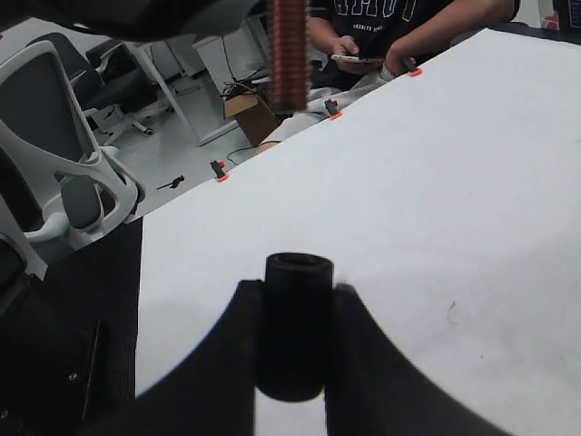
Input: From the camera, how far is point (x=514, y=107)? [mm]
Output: Maybe 490 mm.
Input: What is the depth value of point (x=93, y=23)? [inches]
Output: Roughly 5 in from the viewpoint.
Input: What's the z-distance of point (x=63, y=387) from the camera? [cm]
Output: It's roughly 40 cm from the lens.
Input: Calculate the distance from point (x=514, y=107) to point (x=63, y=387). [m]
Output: Roughly 0.53 m in a straight line.
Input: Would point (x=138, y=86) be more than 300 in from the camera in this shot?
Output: nope
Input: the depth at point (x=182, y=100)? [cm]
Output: Roughly 361 cm.
